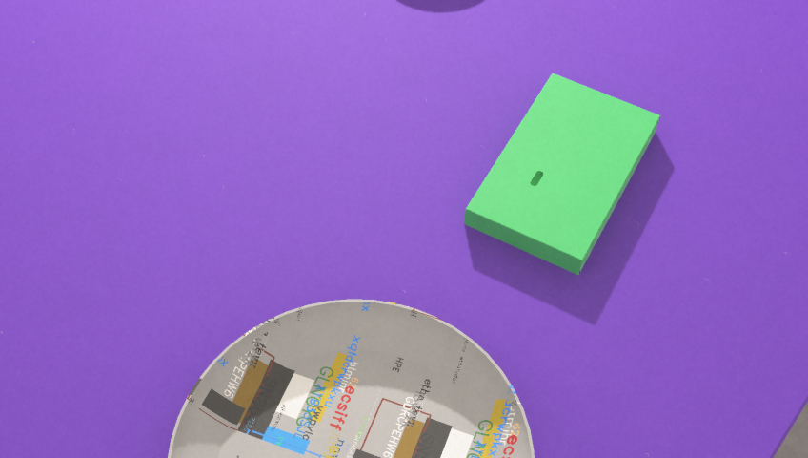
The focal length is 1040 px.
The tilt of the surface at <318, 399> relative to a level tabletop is 0°.
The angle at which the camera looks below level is 55°.
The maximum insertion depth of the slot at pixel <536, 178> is 0.4 cm.
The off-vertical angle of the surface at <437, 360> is 58°.
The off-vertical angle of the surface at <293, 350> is 59°.
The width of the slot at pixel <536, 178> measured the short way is 0.5 cm.
